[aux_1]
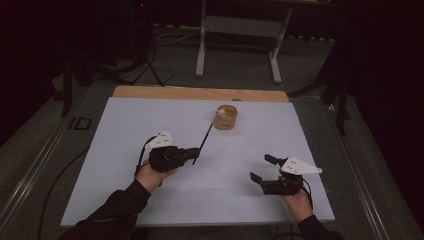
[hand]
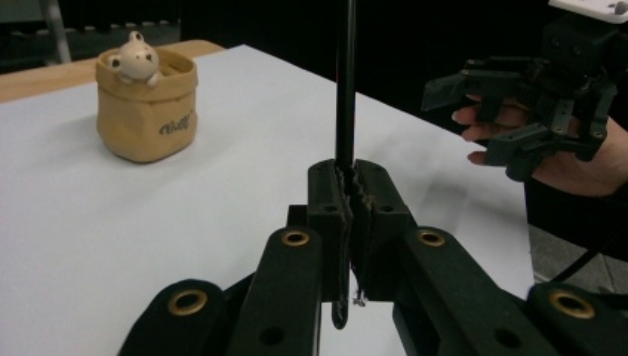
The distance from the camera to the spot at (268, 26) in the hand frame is 93.2 centimetres.
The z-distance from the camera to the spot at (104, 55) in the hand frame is 25.5 centimetres.
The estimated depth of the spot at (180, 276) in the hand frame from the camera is 21.0 centimetres.
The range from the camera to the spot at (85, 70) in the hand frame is 42.5 centimetres.
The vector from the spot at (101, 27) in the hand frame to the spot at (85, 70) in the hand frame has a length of 202.4 centimetres.
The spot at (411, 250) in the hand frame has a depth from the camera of 6.7 centimetres.
